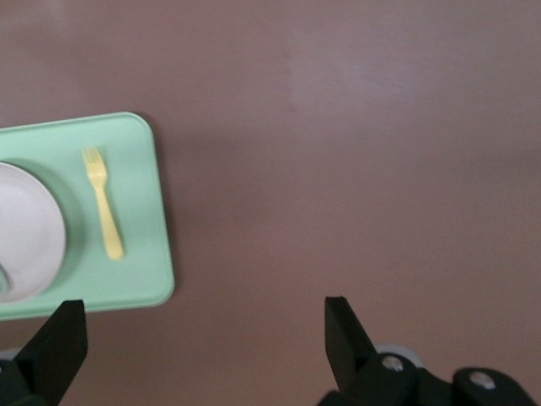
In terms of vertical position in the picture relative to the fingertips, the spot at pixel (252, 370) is further down.
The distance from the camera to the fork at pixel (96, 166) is 54.9 cm.
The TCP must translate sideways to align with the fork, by 17.0 cm left.
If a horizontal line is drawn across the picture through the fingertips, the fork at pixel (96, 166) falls above it.
